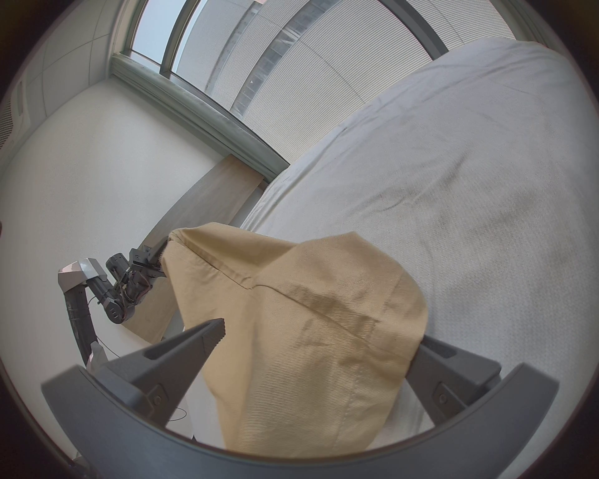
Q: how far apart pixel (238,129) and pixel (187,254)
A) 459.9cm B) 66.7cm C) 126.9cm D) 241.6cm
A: C)
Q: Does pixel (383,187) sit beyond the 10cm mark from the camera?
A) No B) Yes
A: B)
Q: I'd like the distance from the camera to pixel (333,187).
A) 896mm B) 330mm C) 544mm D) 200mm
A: B)
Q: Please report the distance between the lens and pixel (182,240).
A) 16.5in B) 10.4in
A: B)
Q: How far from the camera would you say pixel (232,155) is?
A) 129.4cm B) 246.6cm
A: A)
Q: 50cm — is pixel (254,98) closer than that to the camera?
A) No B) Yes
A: A)
